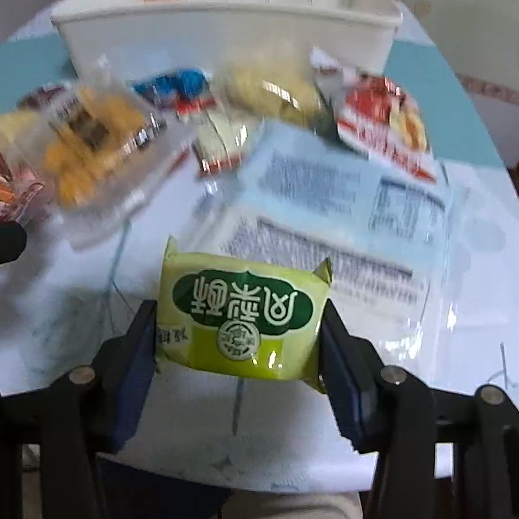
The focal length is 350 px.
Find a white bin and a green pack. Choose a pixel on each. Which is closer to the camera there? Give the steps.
White bin: pixel (230, 21), depth ≈ 24.4 cm
Green pack: pixel (244, 317), depth ≈ 10.4 cm
Comparison: 10.4 < 24.4
Closer to the camera: green pack
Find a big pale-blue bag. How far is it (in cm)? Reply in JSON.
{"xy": [342, 211], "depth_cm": 18.5}
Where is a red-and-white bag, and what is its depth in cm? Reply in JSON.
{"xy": [388, 125], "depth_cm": 20.7}
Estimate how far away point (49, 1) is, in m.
1.143
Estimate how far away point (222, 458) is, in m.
0.137
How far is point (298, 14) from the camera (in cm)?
22.9
